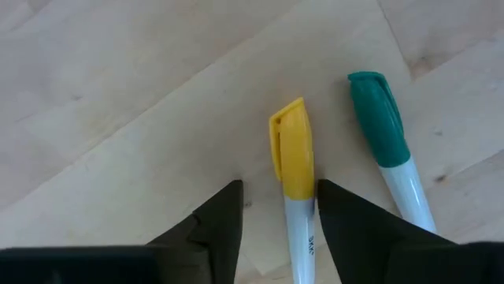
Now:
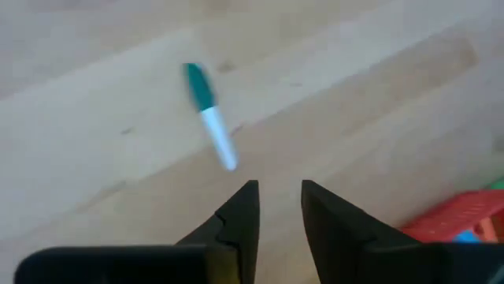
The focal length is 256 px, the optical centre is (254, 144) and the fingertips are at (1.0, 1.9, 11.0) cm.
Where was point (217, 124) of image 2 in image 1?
[413, 179]
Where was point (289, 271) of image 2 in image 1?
out of view
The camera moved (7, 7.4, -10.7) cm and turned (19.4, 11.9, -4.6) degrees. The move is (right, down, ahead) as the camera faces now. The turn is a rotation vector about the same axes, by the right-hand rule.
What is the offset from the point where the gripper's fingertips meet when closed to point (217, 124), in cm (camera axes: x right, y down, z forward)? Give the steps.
In image 1: (413, 179)
Lens distortion: small
With the camera's turn undone = (413, 179) rotated by (-19.4, -11.9, 4.6) degrees = (353, 278)
Shift in y = 278 - 124 = 154 px
Pixels from centre = 278 - 144 = 134 px
Depth = (focal length × move down - pixels from centre × move ahead) / shift = (256 × 7.4 - 134 × (-10.7)) / 154 = (1894.4 - (-1433.8)) / 154 = 3328.2 / 154 = 21.6 cm
Right of the camera = (x - centre x) × depth / focal length = (217 - 254) × 21.6 / 256 = -3.1 cm
Down from the camera = (y - centre y) × depth / focal length = (124 - 144) × 21.6 / 256 = -1.7 cm
From the fingertips = (right, down, depth) - fingertips = (-3.1, -1.7, 21.6) - (1.0, 1.9, 11.0) = (-4.1, -3.6, 10.6) cm
If I closed now, would that point be between the fingertips? no
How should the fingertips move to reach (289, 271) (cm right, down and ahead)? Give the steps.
In image 1: out of view, so can't triangulate
Depth ≈ 22.7 cm
Right of the camera ≈ 3.2 cm
Down from the camera ≈ 11.4 cm
From the fingertips = (right, down, depth) - fingertips = (3.2, 11.4, 22.7) - (1.0, 1.9, 11.0) = (2.2, 9.5, 11.7) cm
If I closed now, would that point be between the fingertips? no
